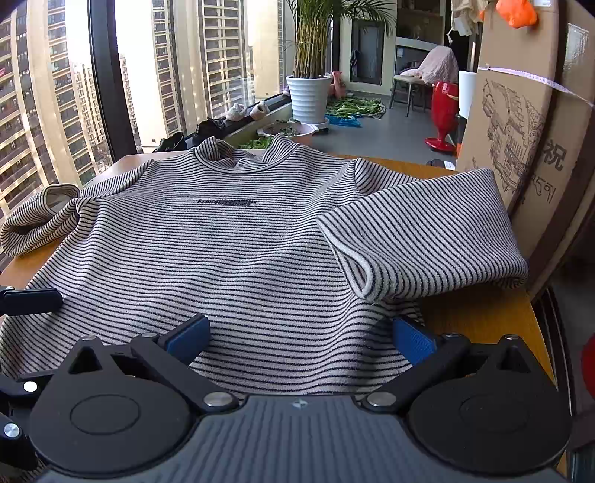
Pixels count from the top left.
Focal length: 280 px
From where the camera stands, is point (164, 272) or point (110, 159) closer? Use a full sentence.
Answer: Of point (164, 272) and point (110, 159), the one in front from the camera's view is point (164, 272).
What's the distance from my viewpoint to point (449, 367)? Use a full sentence.
Answer: Looking through the camera, point (449, 367) is about 6.9 cm away.
I'd like the distance from the camera to point (458, 343). Use a full sentence.
Answer: The z-distance from the camera to point (458, 343) is 7.9 cm.
What distance separates point (303, 194) from point (375, 101)? Use a full sentence.
Answer: The vector from point (303, 194) to point (375, 101) has a length of 322.7 cm.
How far is point (375, 101) from where the picture was taken? Use a full sentence.
Answer: In this image, the depth of point (375, 101) is roughly 284.6 cm.
